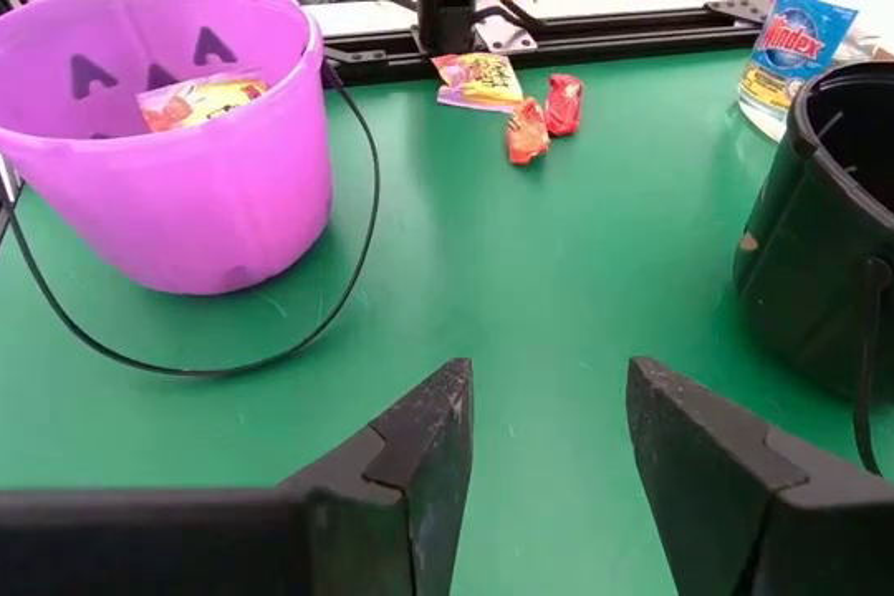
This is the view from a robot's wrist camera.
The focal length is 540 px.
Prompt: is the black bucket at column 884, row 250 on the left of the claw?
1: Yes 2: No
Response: 2

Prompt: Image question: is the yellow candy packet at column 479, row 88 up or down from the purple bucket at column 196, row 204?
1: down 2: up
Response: 2

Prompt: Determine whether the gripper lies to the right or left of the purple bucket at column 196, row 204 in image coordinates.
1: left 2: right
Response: 2

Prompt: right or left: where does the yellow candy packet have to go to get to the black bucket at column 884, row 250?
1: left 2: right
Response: 2

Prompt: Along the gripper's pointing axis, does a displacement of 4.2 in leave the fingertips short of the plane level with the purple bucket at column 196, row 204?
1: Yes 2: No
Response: 1

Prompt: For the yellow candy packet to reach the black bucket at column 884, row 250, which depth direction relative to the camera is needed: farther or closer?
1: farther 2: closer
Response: 2

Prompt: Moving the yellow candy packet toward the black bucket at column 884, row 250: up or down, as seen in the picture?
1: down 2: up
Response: 1

